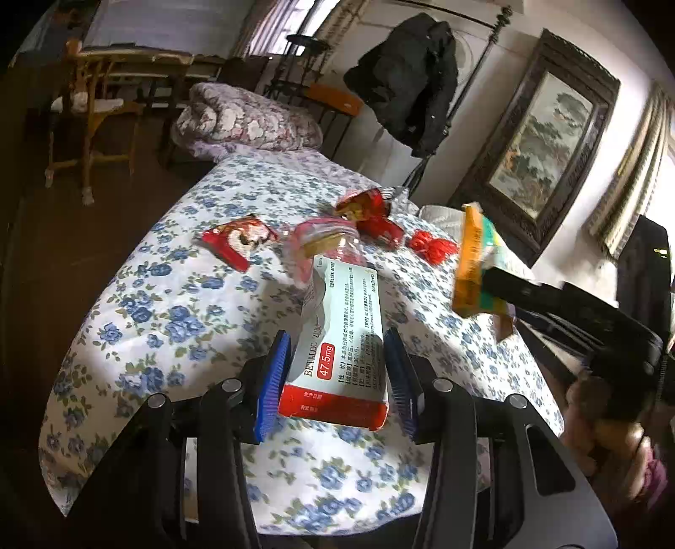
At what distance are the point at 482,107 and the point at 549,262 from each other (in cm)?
102.2

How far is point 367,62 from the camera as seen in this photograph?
0.837 meters

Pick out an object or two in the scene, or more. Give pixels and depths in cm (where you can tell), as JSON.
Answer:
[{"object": "red snack wrapper", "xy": [241, 241], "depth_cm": 18.8}, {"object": "rolled flowered quilt", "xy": [249, 118], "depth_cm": 102.5}, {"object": "dark jacket", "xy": [409, 76], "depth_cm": 85.9}, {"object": "flowered bed sheet", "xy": [169, 330], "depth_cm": 12.7}, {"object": "pink clear plastic bag", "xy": [321, 241]}]

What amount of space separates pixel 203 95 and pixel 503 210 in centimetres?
163.5

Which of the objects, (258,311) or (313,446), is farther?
(258,311)

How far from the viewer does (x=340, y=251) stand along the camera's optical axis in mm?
212

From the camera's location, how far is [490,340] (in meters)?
0.270

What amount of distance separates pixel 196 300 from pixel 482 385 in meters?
0.252

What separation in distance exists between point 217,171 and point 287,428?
0.323m

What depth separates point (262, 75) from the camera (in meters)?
2.075

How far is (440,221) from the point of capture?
0.985 meters

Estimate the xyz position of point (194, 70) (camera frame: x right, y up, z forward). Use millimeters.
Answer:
(-1734, 2405, 2068)

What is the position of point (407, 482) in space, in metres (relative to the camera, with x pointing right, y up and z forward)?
(0.040, -0.124, 0.110)

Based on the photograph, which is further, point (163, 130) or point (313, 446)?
point (163, 130)

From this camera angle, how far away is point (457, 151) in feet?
4.221

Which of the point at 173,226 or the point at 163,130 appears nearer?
the point at 173,226

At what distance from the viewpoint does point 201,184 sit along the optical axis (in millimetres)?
268

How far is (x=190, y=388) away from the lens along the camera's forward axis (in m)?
0.109
